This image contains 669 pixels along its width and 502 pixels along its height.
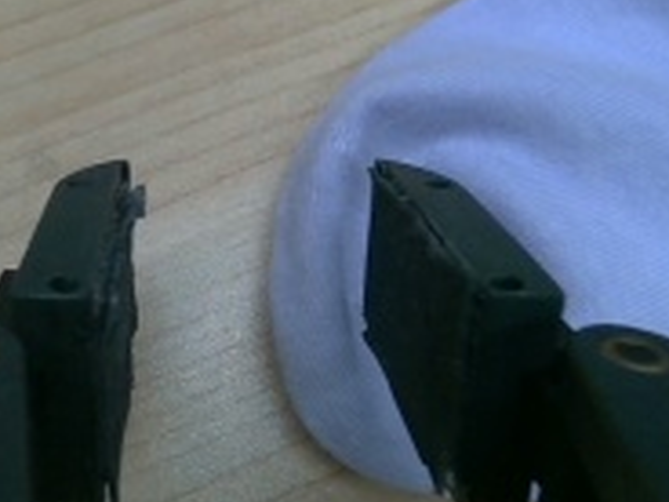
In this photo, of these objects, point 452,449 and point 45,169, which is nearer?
point 452,449

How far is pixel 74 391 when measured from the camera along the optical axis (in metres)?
0.069

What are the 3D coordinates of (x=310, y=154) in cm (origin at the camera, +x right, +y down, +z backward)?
(-0.4, -1.4, -11.8)

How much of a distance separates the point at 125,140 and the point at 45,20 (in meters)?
0.029

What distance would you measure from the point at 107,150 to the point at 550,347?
0.272 ft

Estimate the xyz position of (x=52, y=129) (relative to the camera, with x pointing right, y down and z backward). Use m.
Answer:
(-0.048, -0.021, -0.128)

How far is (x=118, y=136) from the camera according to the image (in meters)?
0.130

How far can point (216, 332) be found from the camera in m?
0.122

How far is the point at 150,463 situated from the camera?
11.4 cm

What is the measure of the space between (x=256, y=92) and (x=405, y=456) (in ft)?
0.211

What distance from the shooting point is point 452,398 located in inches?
2.95

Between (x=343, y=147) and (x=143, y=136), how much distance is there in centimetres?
4.0

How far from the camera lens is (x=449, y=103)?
117 mm

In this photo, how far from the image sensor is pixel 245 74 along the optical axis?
13.8 centimetres

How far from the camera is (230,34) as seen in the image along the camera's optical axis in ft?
0.462

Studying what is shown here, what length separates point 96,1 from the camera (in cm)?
13.8

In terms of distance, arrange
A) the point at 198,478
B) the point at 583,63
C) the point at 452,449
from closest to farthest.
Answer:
1. the point at 452,449
2. the point at 198,478
3. the point at 583,63

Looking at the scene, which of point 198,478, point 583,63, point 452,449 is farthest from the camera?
point 583,63

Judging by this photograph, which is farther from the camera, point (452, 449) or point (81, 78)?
point (81, 78)

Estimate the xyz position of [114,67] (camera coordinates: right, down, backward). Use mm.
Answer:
(-39, -33, -134)

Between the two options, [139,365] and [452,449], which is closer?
[452,449]
